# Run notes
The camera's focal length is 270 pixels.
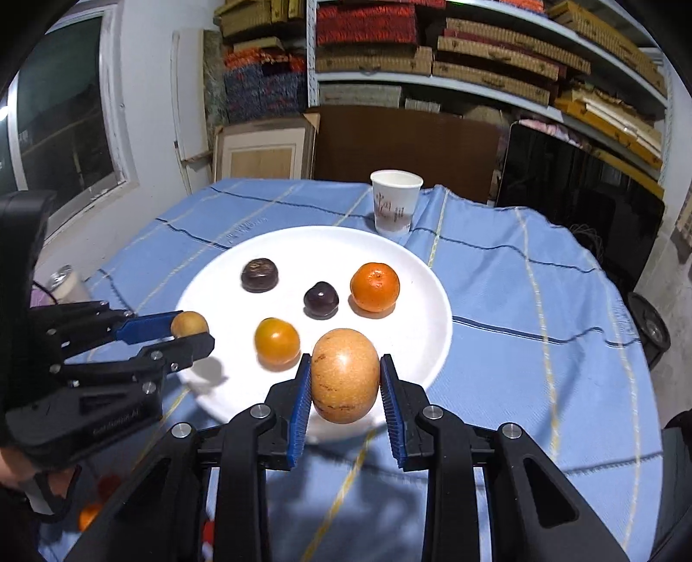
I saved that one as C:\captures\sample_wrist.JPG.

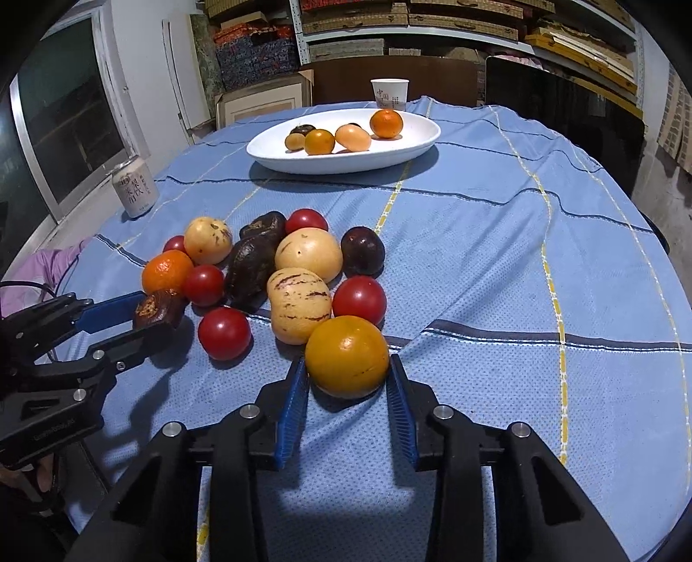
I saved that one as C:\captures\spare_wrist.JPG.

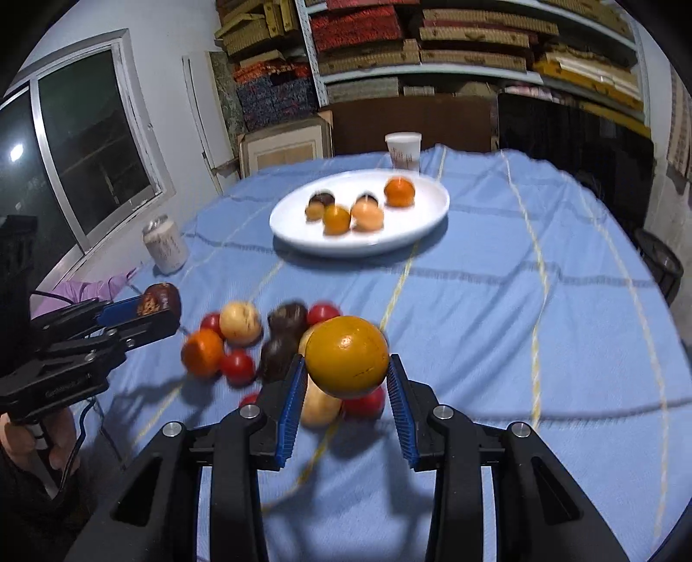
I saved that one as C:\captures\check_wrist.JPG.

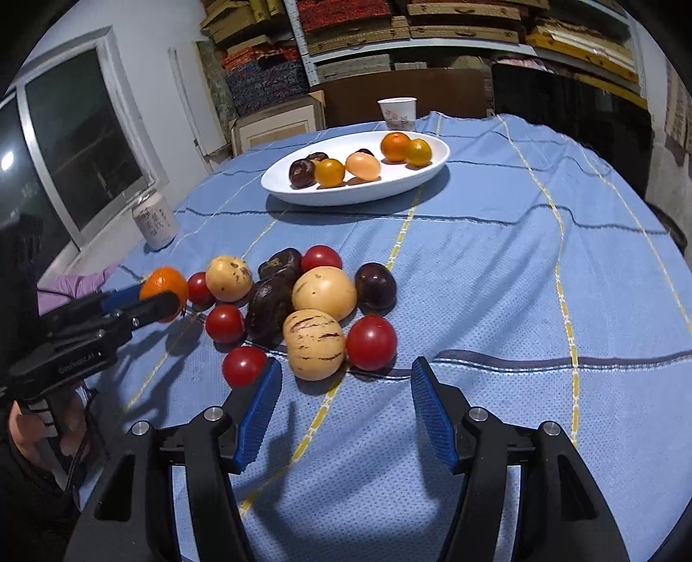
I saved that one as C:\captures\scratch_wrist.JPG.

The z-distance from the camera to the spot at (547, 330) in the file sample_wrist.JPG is 24.3 centimetres.
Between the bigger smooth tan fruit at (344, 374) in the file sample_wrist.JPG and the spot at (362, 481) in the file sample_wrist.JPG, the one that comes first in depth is the bigger smooth tan fruit at (344, 374) in the file sample_wrist.JPG.
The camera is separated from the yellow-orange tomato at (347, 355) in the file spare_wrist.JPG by 10.4 centimetres.
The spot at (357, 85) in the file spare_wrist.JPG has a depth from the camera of 102.6 centimetres.
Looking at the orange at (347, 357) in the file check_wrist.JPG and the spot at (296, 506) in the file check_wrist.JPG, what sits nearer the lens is the orange at (347, 357) in the file check_wrist.JPG.
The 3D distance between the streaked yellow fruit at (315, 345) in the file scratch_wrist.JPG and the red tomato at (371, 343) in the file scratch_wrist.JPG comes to 2.9 centimetres.
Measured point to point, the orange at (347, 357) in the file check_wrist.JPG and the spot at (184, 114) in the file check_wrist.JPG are 168.7 centimetres apart.
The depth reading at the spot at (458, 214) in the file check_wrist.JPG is 35.6 centimetres.
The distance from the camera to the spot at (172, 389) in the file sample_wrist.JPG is 19.4 centimetres.
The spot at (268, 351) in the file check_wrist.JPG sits 18.7 centimetres from the camera.
